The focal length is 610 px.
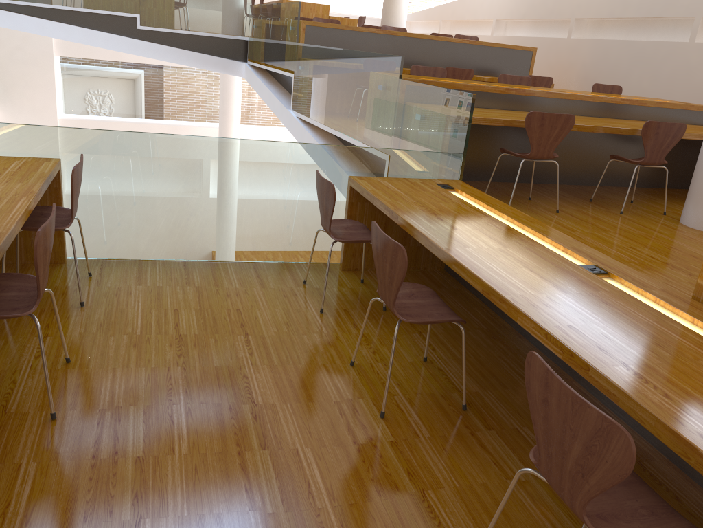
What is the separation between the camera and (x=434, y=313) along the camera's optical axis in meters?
2.46

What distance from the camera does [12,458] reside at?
1.96 meters

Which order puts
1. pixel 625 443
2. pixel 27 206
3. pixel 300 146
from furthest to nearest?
pixel 300 146 > pixel 27 206 > pixel 625 443

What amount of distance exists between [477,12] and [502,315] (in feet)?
29.9

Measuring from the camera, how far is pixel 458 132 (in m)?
3.96

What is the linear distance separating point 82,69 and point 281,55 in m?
7.36

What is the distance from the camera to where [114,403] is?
7.54 ft

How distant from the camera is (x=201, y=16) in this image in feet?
29.7

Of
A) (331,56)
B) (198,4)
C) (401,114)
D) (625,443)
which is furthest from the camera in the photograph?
(198,4)

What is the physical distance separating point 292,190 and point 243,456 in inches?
79.2

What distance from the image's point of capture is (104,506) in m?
1.81

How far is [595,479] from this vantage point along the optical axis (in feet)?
4.29

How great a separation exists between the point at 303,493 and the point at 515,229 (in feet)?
5.33

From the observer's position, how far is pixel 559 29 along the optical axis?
913 cm

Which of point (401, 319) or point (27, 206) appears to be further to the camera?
point (27, 206)

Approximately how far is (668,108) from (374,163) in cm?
337

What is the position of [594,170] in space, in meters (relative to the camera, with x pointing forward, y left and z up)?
(5.52, -2.21, 0.84)

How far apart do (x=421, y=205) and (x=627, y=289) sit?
3.85 feet

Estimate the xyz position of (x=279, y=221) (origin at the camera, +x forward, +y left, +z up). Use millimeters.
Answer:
(3812, 453, 269)

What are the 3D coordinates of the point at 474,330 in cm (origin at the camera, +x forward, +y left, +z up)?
(324, -66, -35)

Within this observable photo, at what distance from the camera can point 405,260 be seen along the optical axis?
2.18 m

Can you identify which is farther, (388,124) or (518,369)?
(388,124)
